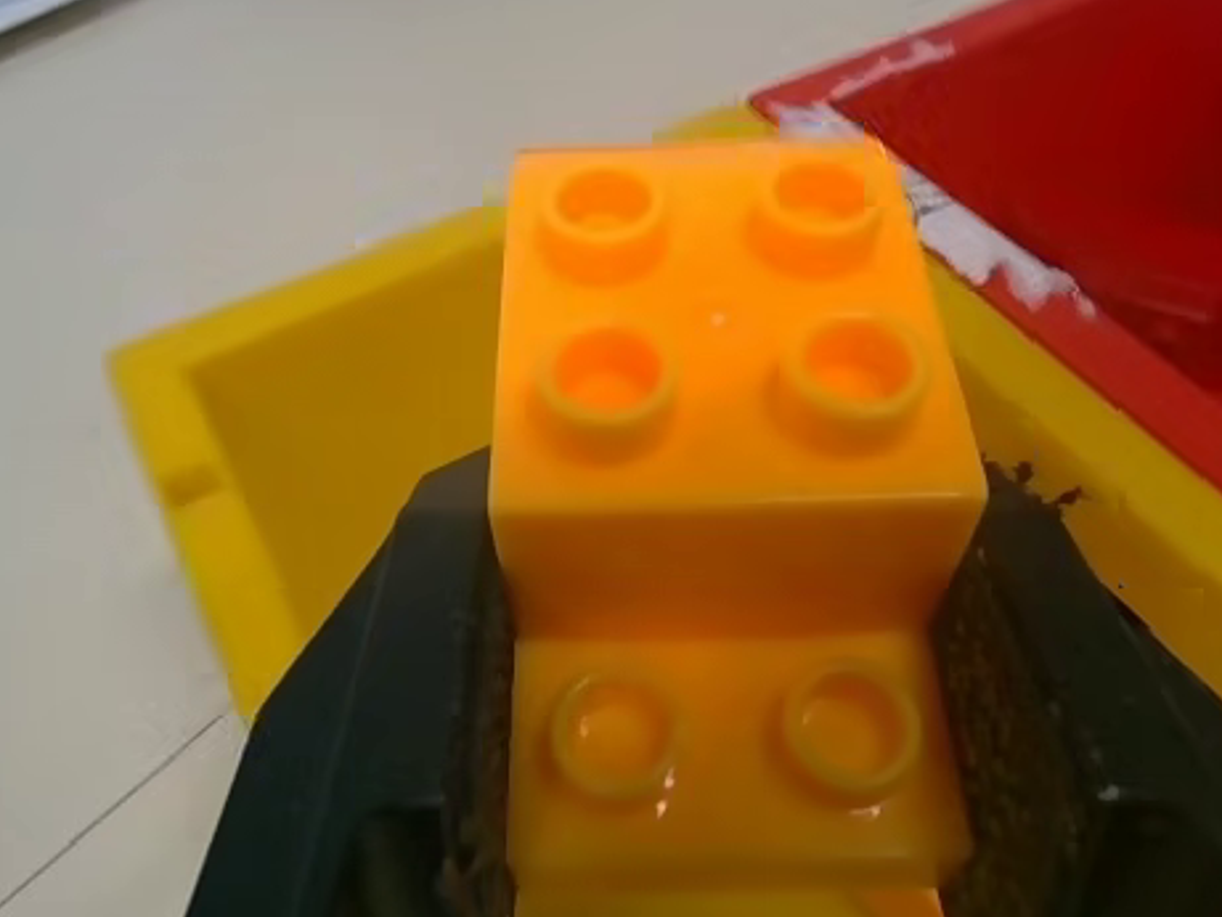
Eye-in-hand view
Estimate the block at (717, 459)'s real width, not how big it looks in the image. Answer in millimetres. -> 33
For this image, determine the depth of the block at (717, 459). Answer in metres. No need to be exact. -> 0.07
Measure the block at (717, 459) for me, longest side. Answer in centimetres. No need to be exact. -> 6
